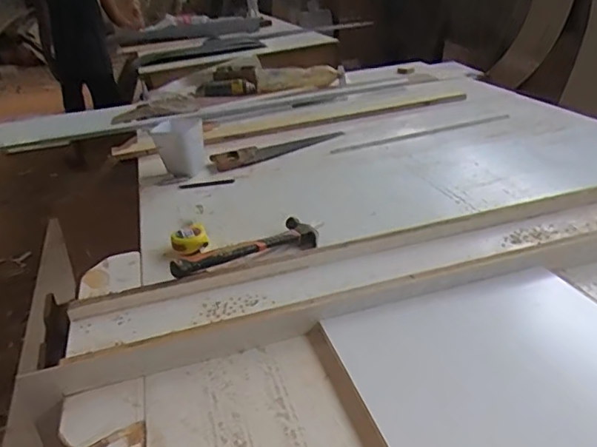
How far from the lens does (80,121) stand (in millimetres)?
2655

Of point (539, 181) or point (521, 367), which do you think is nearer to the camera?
point (521, 367)

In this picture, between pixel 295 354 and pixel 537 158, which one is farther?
pixel 537 158

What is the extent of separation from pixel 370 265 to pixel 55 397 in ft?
1.589

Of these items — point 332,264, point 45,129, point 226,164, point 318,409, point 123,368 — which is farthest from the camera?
point 45,129

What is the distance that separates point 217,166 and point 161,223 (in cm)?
25.3

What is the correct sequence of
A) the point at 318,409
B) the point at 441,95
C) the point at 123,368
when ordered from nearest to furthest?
the point at 318,409 < the point at 123,368 < the point at 441,95

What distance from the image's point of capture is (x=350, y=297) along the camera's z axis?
77.0cm

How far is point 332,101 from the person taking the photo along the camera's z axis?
1921 mm

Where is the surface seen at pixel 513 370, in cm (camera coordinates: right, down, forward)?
(27.1, 18.5, 68.8)

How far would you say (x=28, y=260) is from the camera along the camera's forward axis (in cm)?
267.9

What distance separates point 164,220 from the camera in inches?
48.77

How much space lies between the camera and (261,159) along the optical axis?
143.4 cm

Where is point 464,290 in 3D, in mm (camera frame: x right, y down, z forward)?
(237, 96, 781)

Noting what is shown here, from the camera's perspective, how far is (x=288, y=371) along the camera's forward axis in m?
0.694

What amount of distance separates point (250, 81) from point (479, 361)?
1.620m

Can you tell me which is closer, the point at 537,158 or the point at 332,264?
the point at 332,264

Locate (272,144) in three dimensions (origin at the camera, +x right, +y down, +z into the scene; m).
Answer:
(-0.071, -0.218, 1.508)

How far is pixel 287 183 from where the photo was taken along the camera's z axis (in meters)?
1.268

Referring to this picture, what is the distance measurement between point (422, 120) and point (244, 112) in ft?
1.846

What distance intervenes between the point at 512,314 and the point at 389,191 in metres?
0.558

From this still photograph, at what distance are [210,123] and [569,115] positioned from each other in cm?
101.0

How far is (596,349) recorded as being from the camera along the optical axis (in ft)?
2.239
